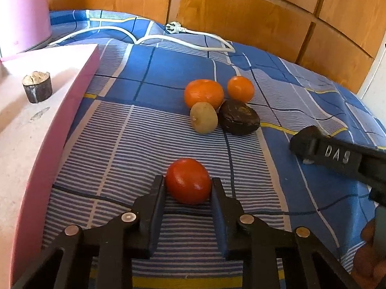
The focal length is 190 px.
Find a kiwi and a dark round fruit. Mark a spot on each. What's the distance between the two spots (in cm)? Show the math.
Kiwi: pixel (203, 117), depth ≈ 16.5 cm
Dark round fruit: pixel (239, 117), depth ≈ 17.7 cm
Difference in the image plane ≈ 3.6 cm
Depth difference = 17.7 - 16.5 = 1.2 cm
Distance = sqrt(difference in the image plane^2 + depth difference^2) = sqrt(3.6^2 + 1.2^2) = 3.8 cm
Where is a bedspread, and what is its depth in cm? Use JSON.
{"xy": [133, 140], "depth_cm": 15.2}
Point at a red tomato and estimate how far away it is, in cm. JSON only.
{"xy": [188, 180], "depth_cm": 10.8}
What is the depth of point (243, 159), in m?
0.162
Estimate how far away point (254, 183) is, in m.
0.143
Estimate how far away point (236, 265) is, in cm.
8.9
